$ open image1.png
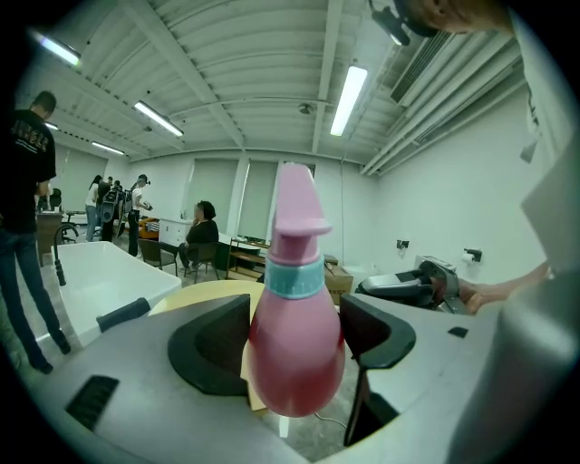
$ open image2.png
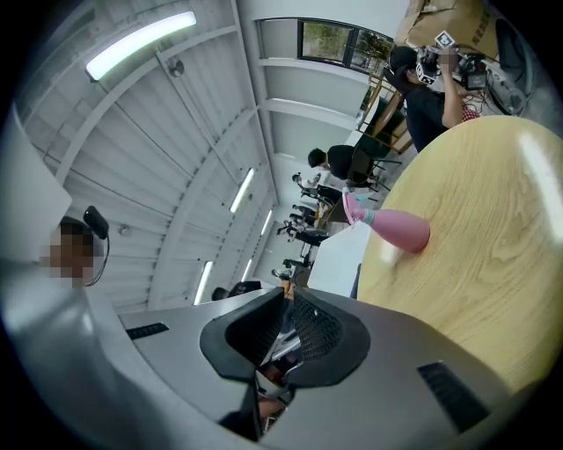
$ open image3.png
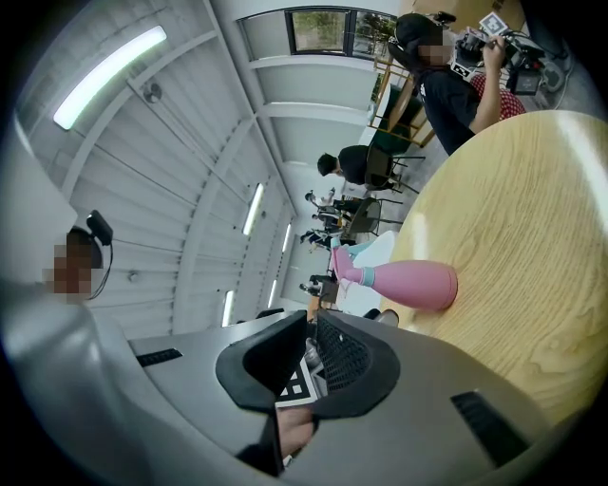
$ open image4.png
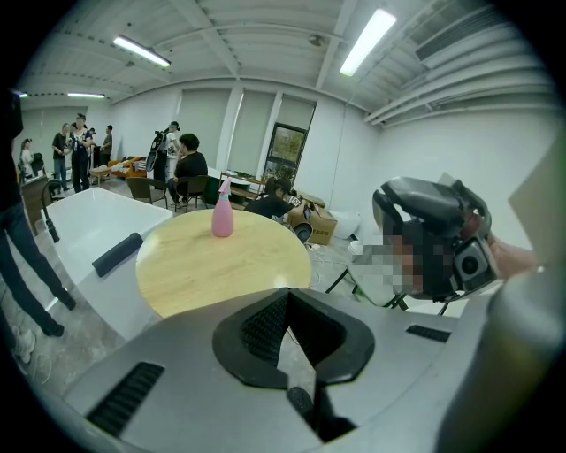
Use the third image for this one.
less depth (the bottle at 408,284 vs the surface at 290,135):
The bottle at 408,284.
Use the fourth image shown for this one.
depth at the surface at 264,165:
2.7m.
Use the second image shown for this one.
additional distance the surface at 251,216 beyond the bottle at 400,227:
3.7m.
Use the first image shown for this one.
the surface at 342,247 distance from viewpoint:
2.8m.
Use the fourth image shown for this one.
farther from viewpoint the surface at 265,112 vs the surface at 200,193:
The surface at 265,112.
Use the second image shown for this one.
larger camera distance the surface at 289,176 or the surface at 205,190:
The surface at 289,176.
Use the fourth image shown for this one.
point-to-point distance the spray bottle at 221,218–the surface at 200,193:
1.6m.
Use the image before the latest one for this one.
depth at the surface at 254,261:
3.6m.
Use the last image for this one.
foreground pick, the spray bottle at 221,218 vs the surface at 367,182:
The spray bottle at 221,218.
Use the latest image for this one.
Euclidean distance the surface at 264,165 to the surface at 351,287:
2.7m.
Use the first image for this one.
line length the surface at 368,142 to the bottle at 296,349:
3.0m.
